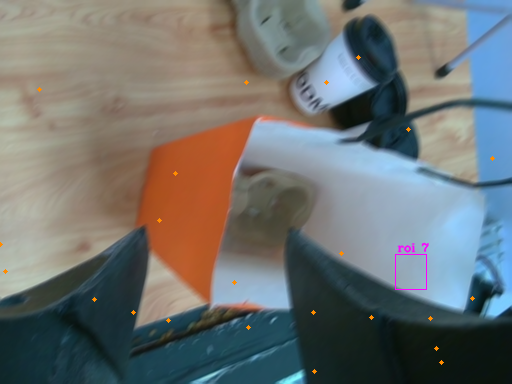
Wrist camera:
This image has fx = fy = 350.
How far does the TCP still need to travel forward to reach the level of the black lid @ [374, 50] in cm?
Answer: 30.3
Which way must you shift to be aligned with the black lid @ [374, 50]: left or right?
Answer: right
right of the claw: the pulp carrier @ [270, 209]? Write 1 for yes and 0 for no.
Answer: 1
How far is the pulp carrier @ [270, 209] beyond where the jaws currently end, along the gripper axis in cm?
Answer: 15.1
